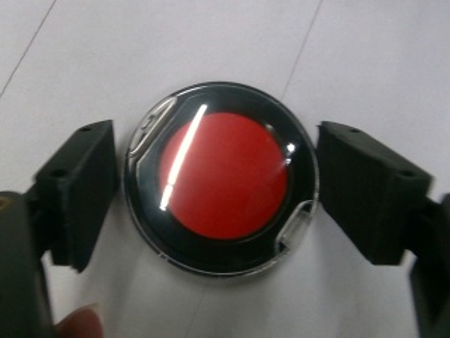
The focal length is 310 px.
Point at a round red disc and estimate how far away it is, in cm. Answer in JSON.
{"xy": [221, 175], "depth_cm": 9.9}
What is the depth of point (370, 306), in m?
0.10
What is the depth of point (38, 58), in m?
0.11
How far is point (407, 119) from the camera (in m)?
0.11
